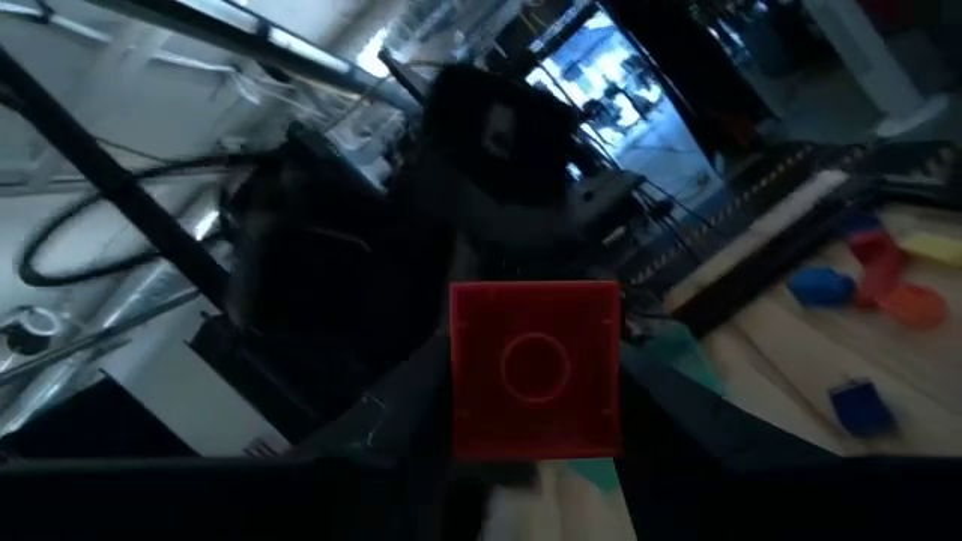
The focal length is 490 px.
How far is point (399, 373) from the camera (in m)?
0.085
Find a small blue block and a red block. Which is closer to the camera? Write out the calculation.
Small blue block: pixel (863, 414), depth ≈ 36.8 cm
Red block: pixel (535, 329), depth ≈ 8.8 cm
Depths: 8.8 < 36.8
Closer: red block
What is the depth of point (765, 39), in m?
3.679
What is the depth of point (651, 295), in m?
0.794
